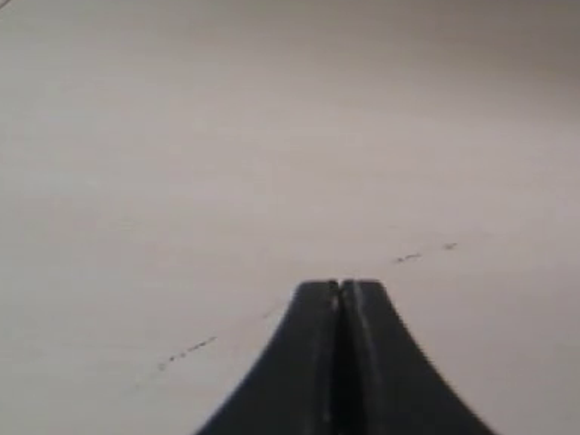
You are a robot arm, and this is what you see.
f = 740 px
1. How far back from the lens is the surface at (65,323)? I need it in inches.
about 14.1 inches
2. Report the point-to-point distance between the surface at (65,323) and the surface at (237,14). I need it in inches.
about 13.4 inches
3. Is the separation between the surface at (422,311) and the camera under 7 inches?
no
4. Any idea how far the surface at (561,308) is from the surface at (23,218)? I need it in inches.
about 11.2 inches
5. How far away does the surface at (402,245) sit from the point where this was shot? I need it in inches.
about 15.3 inches
6. Of the surface at (561,308) and the surface at (23,218), is the latter farther from the camera?
yes
7. From this vantage point, how far off is the surface at (237,14)? I need it in inches.
about 24.1 inches
